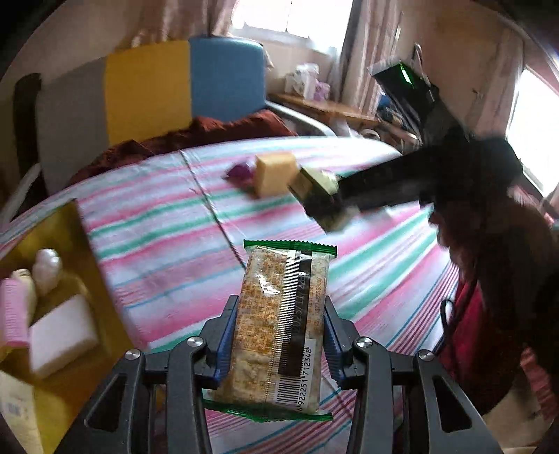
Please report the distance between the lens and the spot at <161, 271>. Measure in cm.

around 20.8 cm

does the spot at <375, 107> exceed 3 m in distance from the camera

no

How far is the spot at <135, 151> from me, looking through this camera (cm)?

around 52.6 cm

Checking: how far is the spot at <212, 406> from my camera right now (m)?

around 0.076 m

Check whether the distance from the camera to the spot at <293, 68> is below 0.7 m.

no

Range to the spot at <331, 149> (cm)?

around 54.3 cm

